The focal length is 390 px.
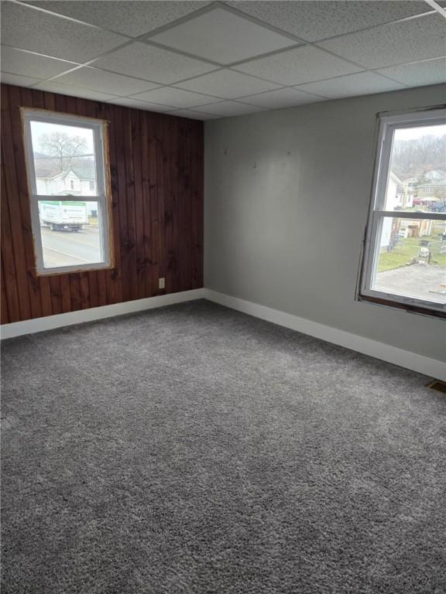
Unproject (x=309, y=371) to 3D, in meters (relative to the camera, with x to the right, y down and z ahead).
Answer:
(0.71, 0.62, 3.25)

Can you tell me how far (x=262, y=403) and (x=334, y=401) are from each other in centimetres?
51

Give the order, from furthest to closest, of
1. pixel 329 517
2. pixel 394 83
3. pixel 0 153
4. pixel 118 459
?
pixel 0 153, pixel 394 83, pixel 118 459, pixel 329 517

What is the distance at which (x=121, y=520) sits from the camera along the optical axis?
1765 millimetres

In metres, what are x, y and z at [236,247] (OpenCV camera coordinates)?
(0.17, -0.60, 4.81)

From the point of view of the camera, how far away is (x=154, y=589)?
1459 mm

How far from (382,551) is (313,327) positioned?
8.36ft

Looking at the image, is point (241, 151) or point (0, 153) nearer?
point (0, 153)

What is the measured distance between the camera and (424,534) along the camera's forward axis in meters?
1.72

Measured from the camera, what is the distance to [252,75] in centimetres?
276

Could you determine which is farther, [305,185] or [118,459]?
[305,185]

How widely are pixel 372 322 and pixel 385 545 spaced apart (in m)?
2.16

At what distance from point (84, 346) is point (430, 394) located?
9.63 feet

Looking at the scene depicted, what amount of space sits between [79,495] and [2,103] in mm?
3256

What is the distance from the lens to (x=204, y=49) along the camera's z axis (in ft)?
7.41

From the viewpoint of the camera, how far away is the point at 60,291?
161 inches

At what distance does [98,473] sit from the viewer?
2057 mm

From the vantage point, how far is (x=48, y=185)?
3826 millimetres

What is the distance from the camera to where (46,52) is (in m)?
2.43

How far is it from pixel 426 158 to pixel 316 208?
41.4 inches

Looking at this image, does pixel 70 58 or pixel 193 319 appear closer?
pixel 70 58

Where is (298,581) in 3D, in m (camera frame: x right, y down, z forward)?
(0.29, 1.09, 1.50)

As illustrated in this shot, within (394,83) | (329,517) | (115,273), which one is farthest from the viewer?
(115,273)
